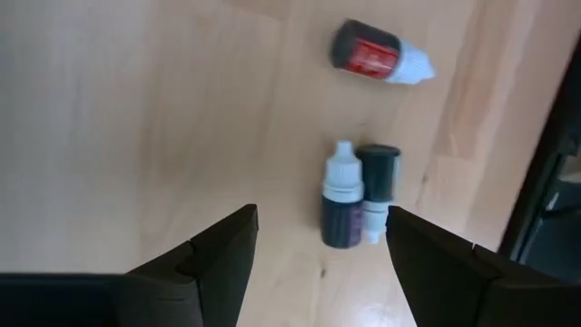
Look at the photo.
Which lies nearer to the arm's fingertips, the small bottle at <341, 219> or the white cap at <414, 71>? The small bottle
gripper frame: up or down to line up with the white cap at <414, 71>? Up
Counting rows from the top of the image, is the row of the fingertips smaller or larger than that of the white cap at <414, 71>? Larger
